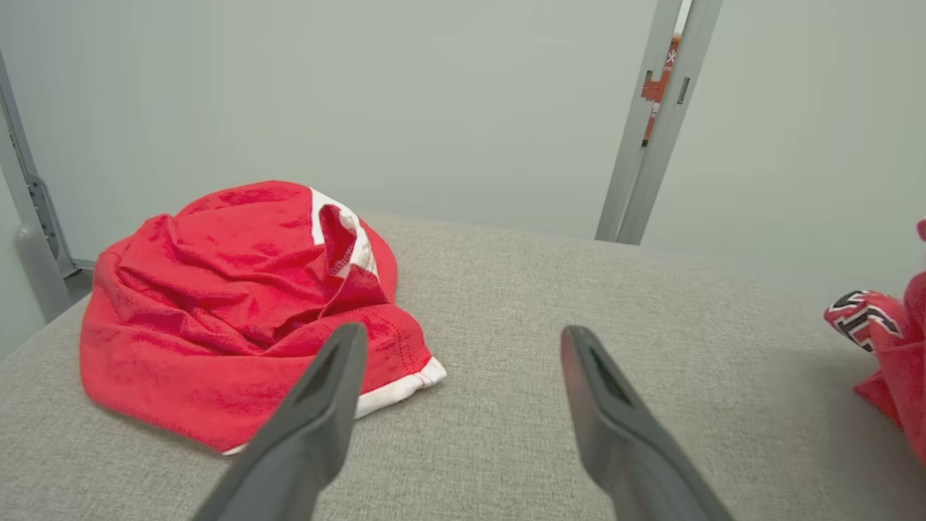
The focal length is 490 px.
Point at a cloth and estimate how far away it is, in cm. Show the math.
Location: (238, 278)
Opposite edges: (84, 388), (394, 260)
Size in pixels = √((394 - 84)² + (388 - 260)²) = 335 px
True size ≈ 20.5 cm
Depth = focal length × true size / size in pixels = 490 × 20.5 / 335 = 30.0 cm
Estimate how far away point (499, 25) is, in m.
0.64
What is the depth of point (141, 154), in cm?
78.5
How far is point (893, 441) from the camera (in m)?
0.26
